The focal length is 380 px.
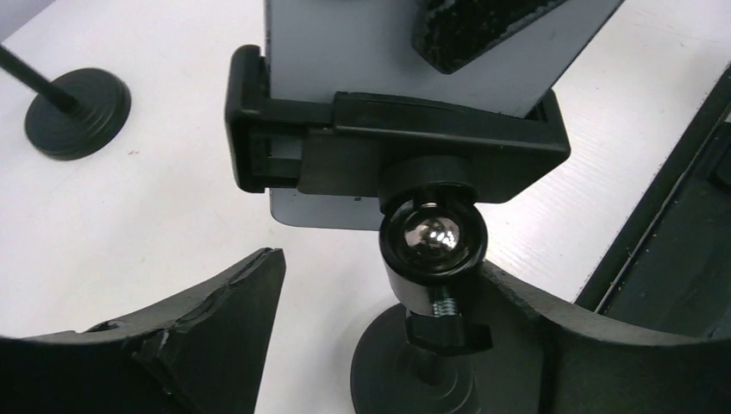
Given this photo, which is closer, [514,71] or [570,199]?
[514,71]

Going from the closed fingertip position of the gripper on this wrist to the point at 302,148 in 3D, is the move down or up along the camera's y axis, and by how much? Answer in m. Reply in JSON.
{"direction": "up", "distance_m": 0.035}

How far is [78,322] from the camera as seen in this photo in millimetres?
332

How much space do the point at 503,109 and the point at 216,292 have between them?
89mm

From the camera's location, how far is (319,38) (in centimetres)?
7.8

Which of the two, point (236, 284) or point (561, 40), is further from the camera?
point (236, 284)

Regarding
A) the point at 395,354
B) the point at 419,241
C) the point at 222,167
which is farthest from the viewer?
the point at 222,167

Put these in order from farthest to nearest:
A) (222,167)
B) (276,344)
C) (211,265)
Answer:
(222,167), (211,265), (276,344)

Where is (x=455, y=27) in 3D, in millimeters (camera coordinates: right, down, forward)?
(16, -35, 69)

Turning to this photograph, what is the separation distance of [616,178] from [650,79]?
110 mm

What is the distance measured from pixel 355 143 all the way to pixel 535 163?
5.0 centimetres

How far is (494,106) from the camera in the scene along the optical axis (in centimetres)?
9.8

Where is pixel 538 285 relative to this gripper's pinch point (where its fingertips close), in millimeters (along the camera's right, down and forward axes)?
(129, 35, 136)

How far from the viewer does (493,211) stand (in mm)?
311

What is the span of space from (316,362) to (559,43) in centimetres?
27.1

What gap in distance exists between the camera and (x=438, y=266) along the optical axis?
9.7 centimetres

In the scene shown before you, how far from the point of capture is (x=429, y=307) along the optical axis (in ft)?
0.336

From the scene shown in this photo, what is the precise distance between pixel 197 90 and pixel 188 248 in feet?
0.597

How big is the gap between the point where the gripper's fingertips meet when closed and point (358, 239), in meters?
0.171

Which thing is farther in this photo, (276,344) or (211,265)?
(211,265)

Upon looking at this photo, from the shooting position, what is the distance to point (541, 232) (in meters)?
0.300

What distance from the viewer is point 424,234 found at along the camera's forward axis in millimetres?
96

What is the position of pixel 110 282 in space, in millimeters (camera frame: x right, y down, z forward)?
(-237, 62, 341)

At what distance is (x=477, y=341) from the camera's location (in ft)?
0.341

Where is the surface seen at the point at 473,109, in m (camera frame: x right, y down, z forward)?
(0.027, -0.027, 0.097)

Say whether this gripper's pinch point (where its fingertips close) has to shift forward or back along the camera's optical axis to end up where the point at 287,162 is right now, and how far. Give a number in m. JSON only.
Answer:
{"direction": "back", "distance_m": 0.047}
